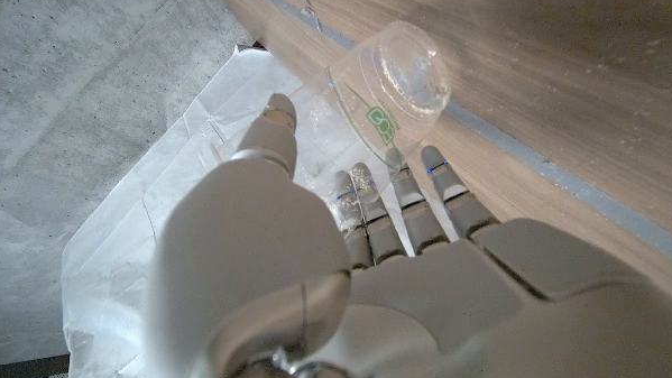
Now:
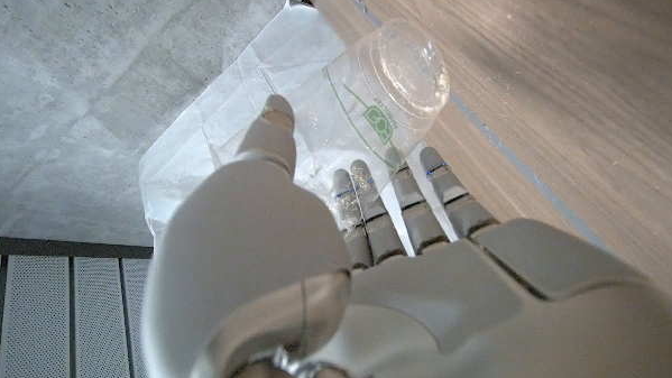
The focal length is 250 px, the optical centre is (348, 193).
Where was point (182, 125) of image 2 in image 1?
[117, 198]
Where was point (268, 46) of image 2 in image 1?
[217, 97]
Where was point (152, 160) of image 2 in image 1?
[78, 248]
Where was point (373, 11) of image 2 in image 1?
[330, 23]
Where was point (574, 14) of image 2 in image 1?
out of view
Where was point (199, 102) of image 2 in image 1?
[138, 169]
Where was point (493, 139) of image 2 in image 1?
[565, 182]
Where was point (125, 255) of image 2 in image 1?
[52, 371]
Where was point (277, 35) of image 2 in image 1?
[227, 84]
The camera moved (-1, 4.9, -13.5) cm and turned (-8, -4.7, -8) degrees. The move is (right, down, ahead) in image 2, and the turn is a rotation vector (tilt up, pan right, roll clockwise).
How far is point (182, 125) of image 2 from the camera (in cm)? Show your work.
Match in image 1: (117, 198)
Lens distortion: small
With the camera's turn undone = (117, 198) rotated by (8, 4.7, 8) degrees = (153, 135)
Disparity in x = 153 - 182 = -29 px
Pixels from centre = 153 - 348 = -195 px
Depth = (focal length · move right - pixels from centre · move ahead) / disparity = (250 · (-1) - (-195) · (-13.5)) / (-29) = (-250 - 2632.5) / (-29) = -2882.5 / (-29) = 99.4 cm
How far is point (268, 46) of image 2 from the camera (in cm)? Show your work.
Match in image 1: (217, 97)
Lens distortion: small, but non-square pixels can throw off triangulation
Depth ≈ 91.6 cm
